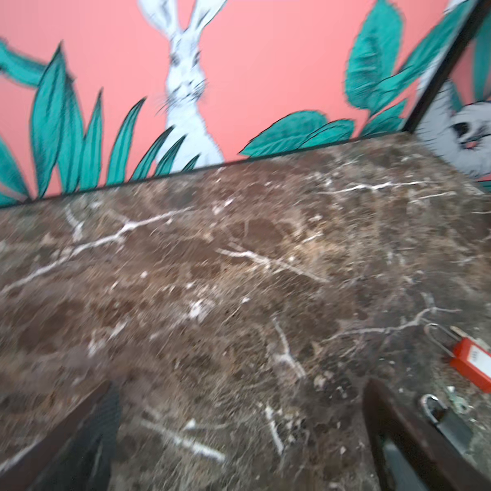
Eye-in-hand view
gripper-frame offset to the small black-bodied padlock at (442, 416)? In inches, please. The gripper should go 8.7 in to the right, 8.1 in down and 4.7 in forward.
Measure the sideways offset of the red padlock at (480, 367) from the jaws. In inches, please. Approximately 11.4 in to the right.
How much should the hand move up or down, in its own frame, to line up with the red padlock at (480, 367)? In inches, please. In the gripper frame, the vertical correction needed to align with the red padlock at (480, 367) is 7.4 in down.
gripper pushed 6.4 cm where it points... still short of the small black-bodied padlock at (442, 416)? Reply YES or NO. YES
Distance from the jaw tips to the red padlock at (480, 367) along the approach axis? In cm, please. I'd say 16.2 cm.
